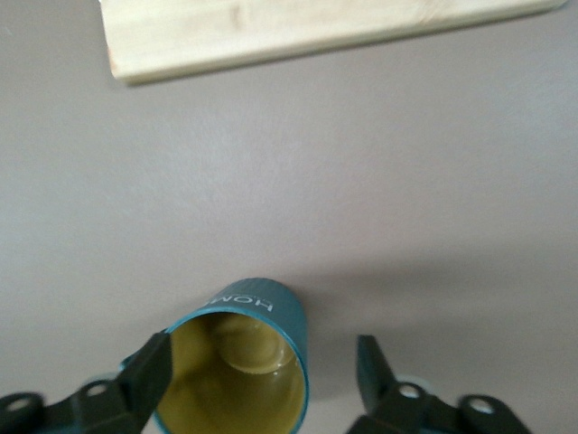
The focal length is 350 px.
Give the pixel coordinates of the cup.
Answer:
(244, 363)

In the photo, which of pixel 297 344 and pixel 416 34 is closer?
pixel 297 344

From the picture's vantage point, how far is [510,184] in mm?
257

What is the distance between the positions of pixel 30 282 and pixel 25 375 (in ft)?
0.251

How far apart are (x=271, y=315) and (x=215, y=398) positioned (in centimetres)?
8.4

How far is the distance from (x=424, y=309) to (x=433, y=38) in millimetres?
203

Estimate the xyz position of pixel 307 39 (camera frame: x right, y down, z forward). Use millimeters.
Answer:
(12, -130, 252)

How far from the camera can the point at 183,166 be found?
0.274 metres

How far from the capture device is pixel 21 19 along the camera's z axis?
0.921ft

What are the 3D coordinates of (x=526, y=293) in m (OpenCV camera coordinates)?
(0.175, 0.056, 0.257)

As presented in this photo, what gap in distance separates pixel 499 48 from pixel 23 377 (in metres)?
0.454

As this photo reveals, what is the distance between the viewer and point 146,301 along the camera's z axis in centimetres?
27.7

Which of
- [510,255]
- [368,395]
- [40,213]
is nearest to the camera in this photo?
[368,395]

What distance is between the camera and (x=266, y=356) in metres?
0.262

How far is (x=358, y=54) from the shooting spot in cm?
26.3

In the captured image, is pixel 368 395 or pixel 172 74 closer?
pixel 368 395

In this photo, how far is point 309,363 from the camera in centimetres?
26.9

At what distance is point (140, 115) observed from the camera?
27.6 cm
